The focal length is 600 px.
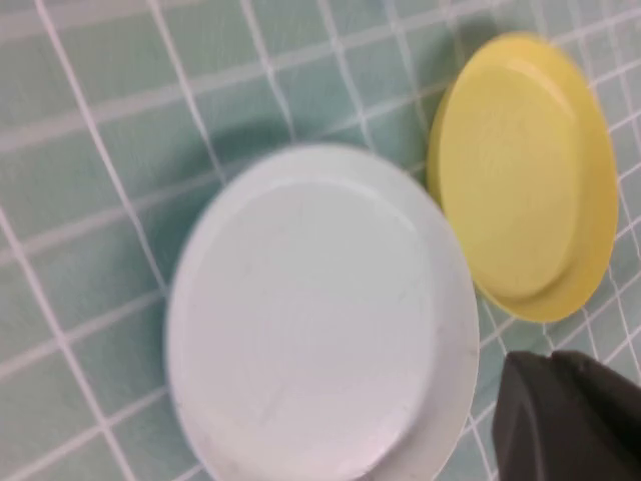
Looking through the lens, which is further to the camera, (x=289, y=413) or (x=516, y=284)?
(x=516, y=284)

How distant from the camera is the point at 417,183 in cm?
40.4

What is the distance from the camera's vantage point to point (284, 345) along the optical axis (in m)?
0.34

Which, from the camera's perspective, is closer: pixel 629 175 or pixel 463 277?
pixel 463 277

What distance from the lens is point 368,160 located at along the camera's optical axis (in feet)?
1.18

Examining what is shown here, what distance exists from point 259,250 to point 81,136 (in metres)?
0.11

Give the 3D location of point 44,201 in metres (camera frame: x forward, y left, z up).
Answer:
(0.285, 0.126, 0.022)

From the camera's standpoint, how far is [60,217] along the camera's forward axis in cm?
28.8

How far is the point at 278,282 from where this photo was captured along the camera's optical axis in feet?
1.11

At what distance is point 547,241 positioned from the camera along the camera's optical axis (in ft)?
1.59

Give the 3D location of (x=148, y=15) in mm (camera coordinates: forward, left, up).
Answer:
(318, 86, 121)

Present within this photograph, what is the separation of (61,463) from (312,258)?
164mm

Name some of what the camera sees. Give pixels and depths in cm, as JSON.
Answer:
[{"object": "yellow plate", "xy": [521, 170], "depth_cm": 47.4}, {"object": "white plate", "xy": [311, 321], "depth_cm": 34.9}]

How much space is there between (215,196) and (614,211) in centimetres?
35.0

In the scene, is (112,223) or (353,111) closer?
(112,223)

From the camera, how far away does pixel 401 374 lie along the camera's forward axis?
379mm

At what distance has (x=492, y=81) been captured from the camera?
456mm
